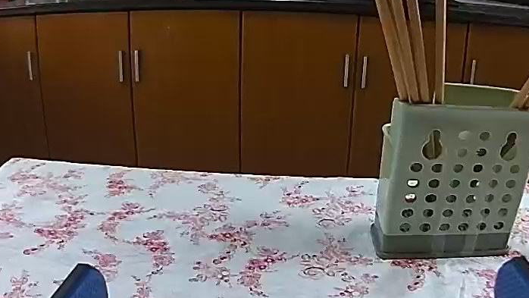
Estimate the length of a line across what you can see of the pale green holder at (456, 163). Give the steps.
True size ≈ 15.2 cm
Edge pixels: (449, 255), (469, 84)
Apparent size = sqrt((469 - 449)^2 + (255 - 84)^2) = 172 px
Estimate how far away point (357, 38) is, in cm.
147.5
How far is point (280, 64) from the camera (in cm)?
150.0
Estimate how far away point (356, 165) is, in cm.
162.7
